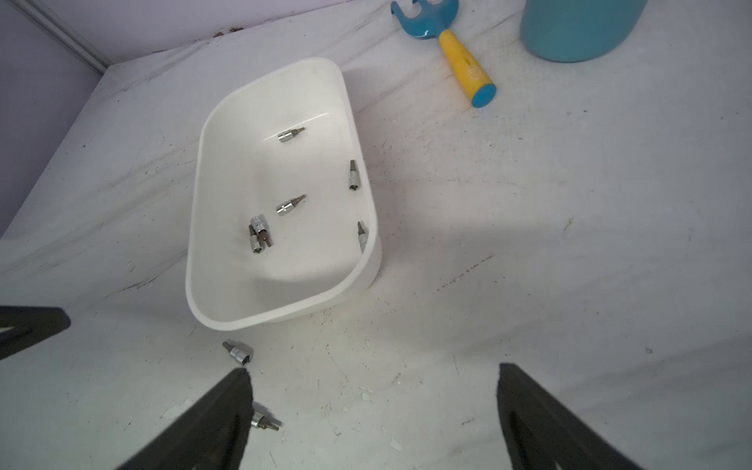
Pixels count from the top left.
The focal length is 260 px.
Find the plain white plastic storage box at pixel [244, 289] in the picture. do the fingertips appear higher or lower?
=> lower
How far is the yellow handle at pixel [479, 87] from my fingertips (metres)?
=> 0.264 m
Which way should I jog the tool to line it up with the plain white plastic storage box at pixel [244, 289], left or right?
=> left
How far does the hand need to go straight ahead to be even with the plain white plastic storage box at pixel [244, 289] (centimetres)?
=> 14.4 cm
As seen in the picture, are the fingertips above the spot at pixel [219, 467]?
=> yes
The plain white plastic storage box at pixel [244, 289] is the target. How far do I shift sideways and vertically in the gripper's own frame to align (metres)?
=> 0.127 m to the left, 0.078 m down
